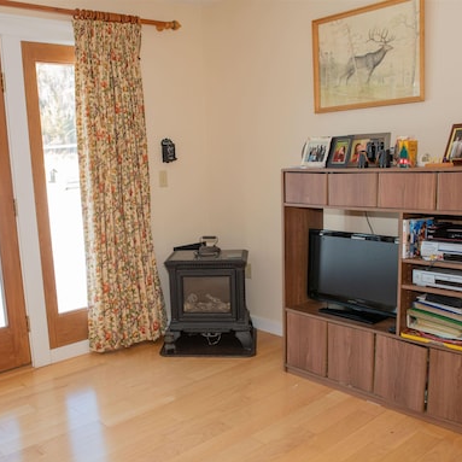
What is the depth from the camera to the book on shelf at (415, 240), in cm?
271.3
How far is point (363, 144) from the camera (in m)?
2.982
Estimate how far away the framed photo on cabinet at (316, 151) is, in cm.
315.6
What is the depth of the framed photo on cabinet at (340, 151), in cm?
306.8
